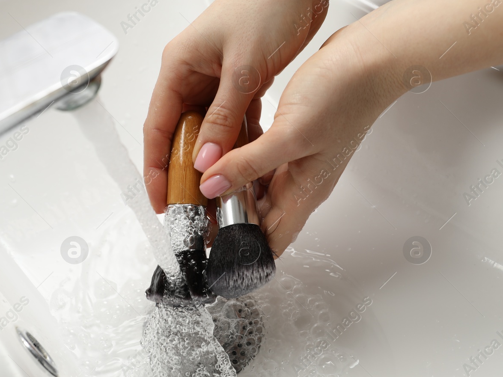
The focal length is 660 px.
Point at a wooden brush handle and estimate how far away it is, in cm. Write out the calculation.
Pixel: (184, 163)
Edges: (183, 203), (187, 111)
Size in the image = sqrt((187 - 183)^2 + (203 - 111)^2) = 92 px
Actual size ≈ 4.9 cm
Distance = focal length * actual size / size in the image = 660 * 4.9 / 92 = 35.2 cm
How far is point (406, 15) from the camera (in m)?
0.299
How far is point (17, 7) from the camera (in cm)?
43.3
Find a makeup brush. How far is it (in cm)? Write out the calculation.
Pixel: (184, 222)
Edges: (182, 304), (187, 111)
Size in the image = sqrt((187 - 182)^2 + (304 - 111)^2) = 193 px
Actual size ≈ 9.9 cm
Distance = focal length * actual size / size in the image = 660 * 9.9 / 193 = 33.9 cm
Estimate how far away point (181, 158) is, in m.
0.351
